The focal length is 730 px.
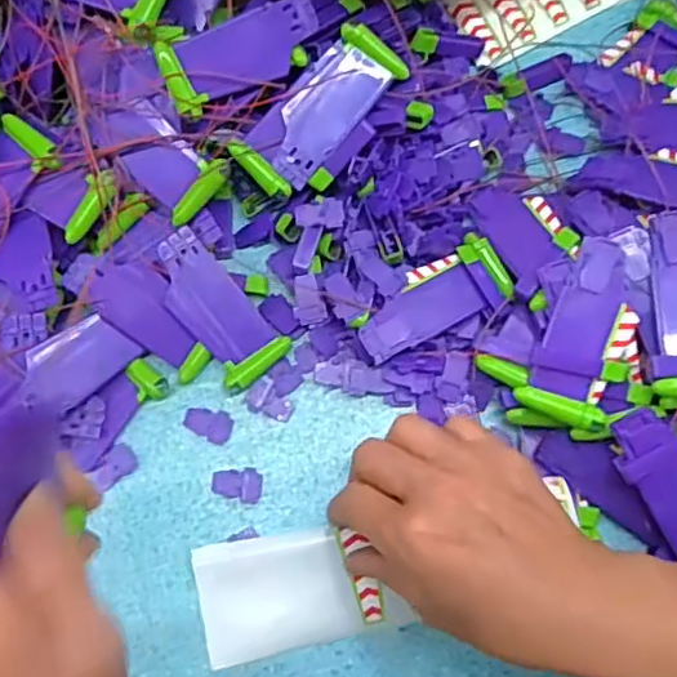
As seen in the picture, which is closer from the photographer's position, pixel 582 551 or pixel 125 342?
pixel 582 551

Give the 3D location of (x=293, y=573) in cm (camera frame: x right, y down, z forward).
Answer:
(-2.5, 11.9, 37.7)

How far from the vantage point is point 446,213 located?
410 millimetres

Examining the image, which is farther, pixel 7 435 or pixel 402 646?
pixel 402 646

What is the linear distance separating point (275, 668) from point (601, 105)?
1.194ft

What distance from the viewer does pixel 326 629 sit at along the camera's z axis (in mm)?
376

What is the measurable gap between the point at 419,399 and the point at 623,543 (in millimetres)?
128

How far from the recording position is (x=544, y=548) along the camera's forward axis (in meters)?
0.316

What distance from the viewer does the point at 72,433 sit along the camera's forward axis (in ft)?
1.251

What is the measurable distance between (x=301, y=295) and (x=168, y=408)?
0.096 metres

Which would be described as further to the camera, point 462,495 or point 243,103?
point 243,103

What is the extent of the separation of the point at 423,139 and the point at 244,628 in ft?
0.917

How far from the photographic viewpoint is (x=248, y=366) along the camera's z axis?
394 millimetres

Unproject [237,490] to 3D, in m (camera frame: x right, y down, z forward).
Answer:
(-0.055, 0.081, 0.390)

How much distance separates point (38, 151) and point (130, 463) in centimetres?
17.5

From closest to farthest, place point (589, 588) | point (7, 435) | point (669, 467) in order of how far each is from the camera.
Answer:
point (7, 435)
point (589, 588)
point (669, 467)

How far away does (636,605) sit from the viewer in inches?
12.25

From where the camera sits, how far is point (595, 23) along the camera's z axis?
0.460 m

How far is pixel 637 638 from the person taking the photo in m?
0.306

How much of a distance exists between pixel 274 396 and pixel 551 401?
145 mm

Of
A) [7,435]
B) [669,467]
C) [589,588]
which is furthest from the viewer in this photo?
[669,467]

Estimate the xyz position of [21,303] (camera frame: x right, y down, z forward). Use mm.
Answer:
(-170, -19, 375)

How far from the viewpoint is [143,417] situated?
1.308ft
